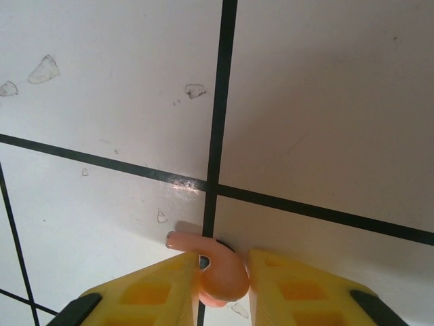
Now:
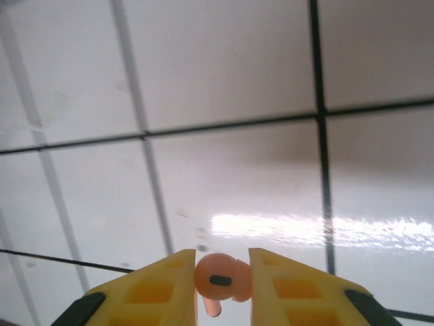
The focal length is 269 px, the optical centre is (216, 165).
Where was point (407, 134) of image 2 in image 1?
out of view
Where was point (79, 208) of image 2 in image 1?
[48, 243]
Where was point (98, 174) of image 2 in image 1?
[96, 211]
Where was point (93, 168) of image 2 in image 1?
[87, 200]
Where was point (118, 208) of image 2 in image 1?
[121, 266]
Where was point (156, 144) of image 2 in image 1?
[230, 208]
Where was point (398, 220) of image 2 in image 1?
out of view
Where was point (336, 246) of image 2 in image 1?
out of view
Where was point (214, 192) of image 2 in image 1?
hidden
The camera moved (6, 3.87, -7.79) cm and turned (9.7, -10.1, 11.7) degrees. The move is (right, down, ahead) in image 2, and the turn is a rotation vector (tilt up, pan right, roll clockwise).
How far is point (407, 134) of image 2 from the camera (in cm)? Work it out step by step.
In image 1: out of view, so can't triangulate
Estimated depth ≈ 10.9 cm
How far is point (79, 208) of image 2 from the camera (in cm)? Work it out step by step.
In image 1: (48, 243)
Lens distortion: small
Corrected for the turn = (48, 243) rotated by (-9.7, 10.1, -11.7) degrees = (121, 314)
Disparity in y = 314 − 208 = 106 px
Pixels from centre = 314 − 165 = 149 px
Depth = (focal length × move down − pixels from centre × move ahead) / disparity = (269 × 3.87 − 149 × (-7.79)) / 106 = (1041.03 − (-1160.71)) / 106 = 2201.74 / 106 = 20.8 cm
